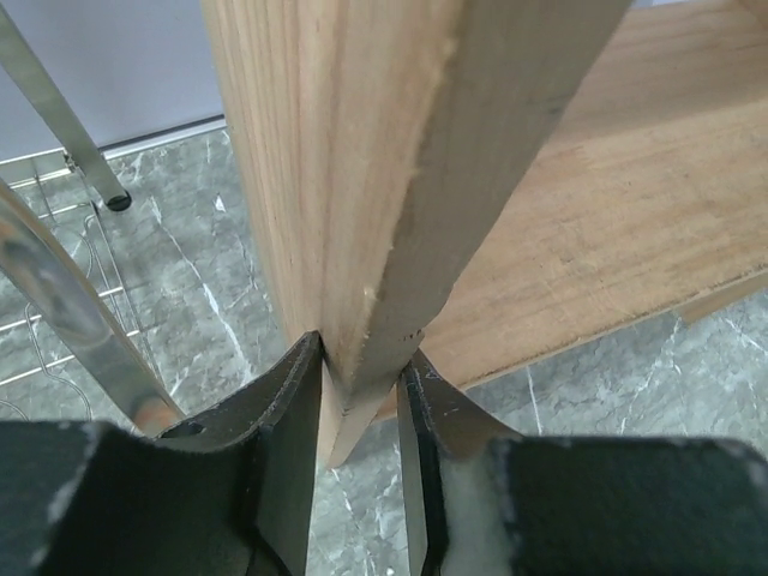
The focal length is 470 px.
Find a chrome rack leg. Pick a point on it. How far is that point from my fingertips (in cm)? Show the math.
Where the fingertips would meet: at (363, 347), depth ≈ 14.9 cm
Chrome rack leg: at (36, 263), depth ≈ 16.3 cm
Forward = object depth - fingertip depth = 16.3 - 14.9 = 1.4 cm
Right of the fingertips ≈ -11.6 cm
Down from the fingertips ≈ -2.7 cm
Straight-line distance = √(forward² + right² + down²) = √(1.4² + (-11.6)² + (-2.7)²) = 12.0 cm
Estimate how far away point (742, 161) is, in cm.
26.0
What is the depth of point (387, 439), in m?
0.391
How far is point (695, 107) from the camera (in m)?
0.274
